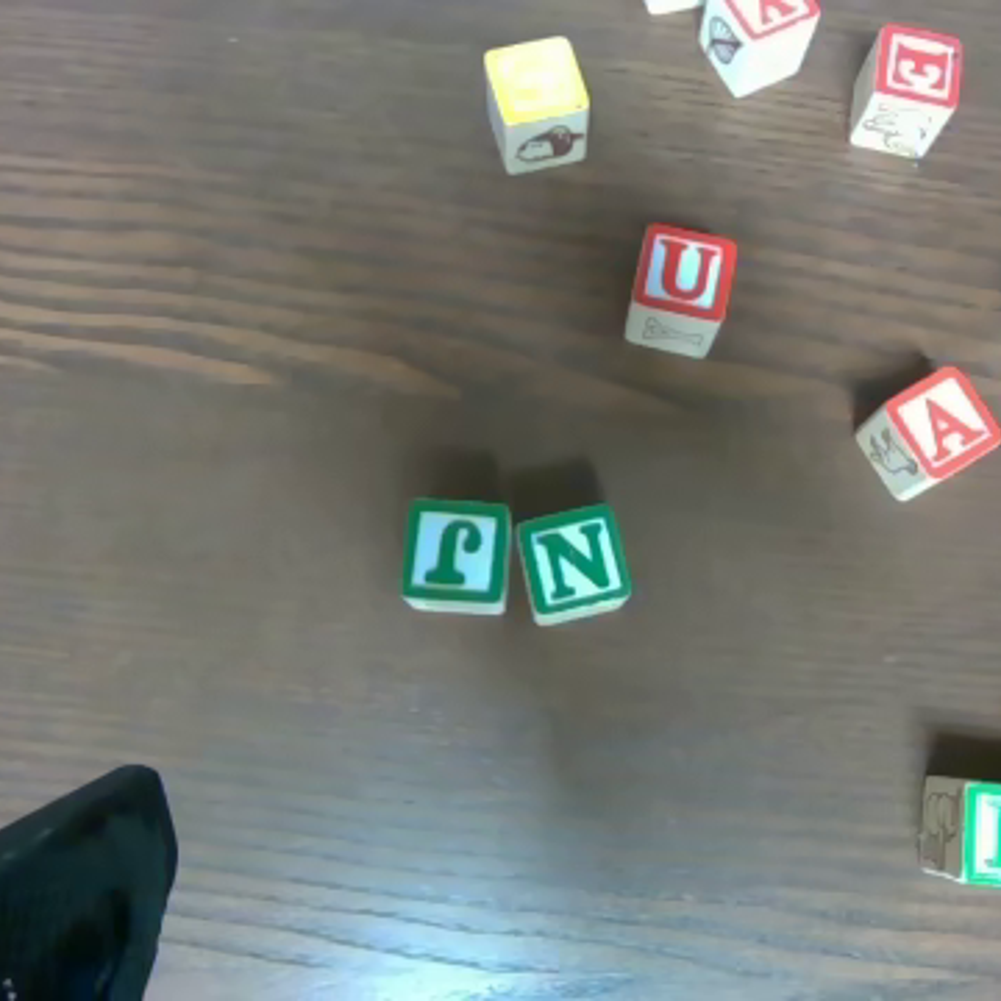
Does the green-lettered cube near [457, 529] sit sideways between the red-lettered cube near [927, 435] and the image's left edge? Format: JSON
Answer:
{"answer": "yes"}
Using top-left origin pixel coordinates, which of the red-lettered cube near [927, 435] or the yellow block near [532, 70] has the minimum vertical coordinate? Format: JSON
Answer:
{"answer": "the yellow block"}
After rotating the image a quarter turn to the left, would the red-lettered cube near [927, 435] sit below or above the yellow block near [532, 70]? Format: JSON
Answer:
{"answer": "above"}
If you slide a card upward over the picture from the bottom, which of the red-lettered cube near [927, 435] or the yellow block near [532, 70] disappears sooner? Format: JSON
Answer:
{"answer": "the red-lettered cube"}
